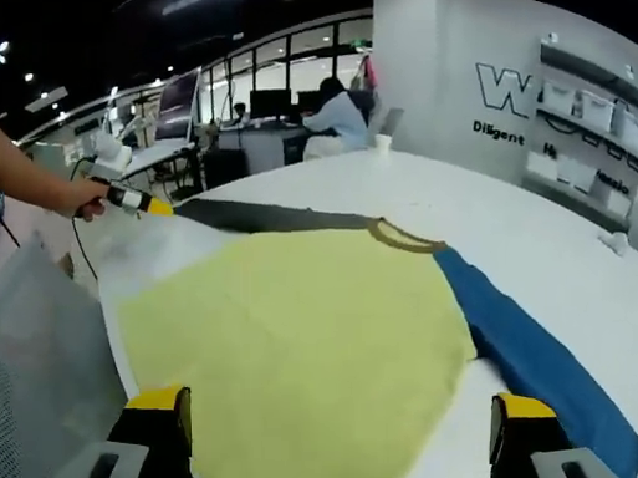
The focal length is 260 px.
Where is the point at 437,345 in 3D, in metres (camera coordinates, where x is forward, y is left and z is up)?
(0.225, -0.117, -0.103)

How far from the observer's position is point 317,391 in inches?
7.54

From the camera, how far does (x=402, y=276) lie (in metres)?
0.322

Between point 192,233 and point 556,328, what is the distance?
607 millimetres

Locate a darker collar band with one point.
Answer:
(402, 237)

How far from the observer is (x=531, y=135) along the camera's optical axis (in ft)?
5.661

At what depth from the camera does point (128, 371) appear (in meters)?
0.197

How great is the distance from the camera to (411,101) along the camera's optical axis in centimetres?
229.5

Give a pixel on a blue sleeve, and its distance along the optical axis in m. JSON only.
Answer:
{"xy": [539, 361], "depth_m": 0.181}

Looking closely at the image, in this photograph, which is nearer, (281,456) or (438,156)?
(281,456)

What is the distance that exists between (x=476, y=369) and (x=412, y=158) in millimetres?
956

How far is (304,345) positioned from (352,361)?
49mm

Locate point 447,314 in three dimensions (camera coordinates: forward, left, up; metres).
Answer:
(0.259, -0.142, -0.081)

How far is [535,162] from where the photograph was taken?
1413 mm

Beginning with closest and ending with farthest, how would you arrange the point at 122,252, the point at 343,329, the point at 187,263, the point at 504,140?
the point at 343,329
the point at 187,263
the point at 122,252
the point at 504,140

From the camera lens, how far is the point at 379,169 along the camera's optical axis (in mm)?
809

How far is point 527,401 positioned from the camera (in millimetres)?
65

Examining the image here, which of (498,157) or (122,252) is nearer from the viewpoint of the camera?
(122,252)

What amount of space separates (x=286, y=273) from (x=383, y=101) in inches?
105.67
